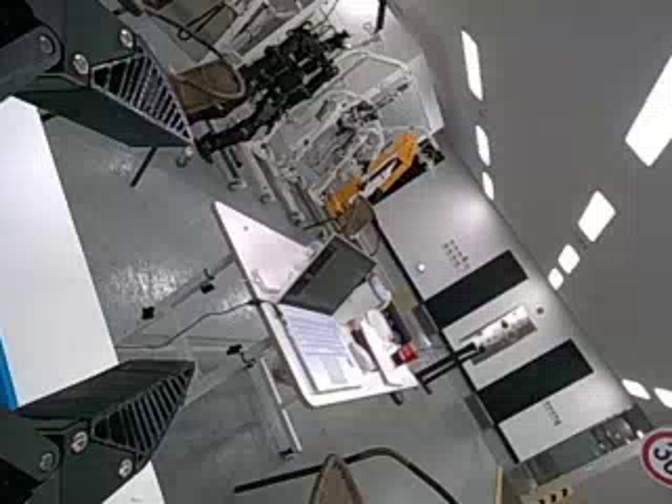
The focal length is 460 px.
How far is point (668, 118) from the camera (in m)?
2.712
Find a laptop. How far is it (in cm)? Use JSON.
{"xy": [337, 271], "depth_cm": 128.6}
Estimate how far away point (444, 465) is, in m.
4.691
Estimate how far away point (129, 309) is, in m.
1.846
